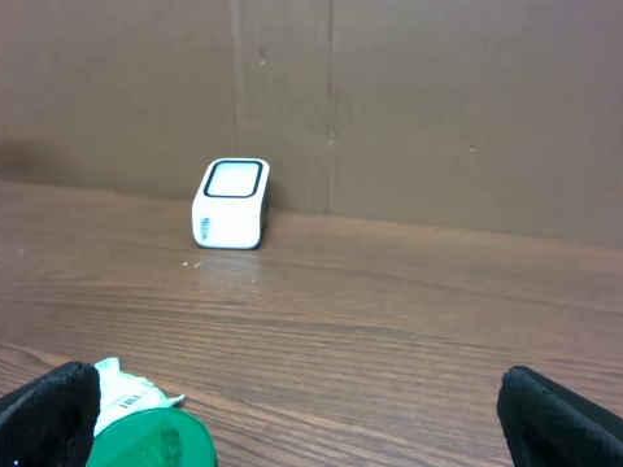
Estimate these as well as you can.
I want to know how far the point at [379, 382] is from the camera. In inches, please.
13.6 in
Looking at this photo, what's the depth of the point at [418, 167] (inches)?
23.4 in
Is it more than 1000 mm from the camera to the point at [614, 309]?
no
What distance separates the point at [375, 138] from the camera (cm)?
59.2 cm
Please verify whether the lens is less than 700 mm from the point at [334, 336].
yes
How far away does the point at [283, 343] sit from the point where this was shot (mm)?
386 mm
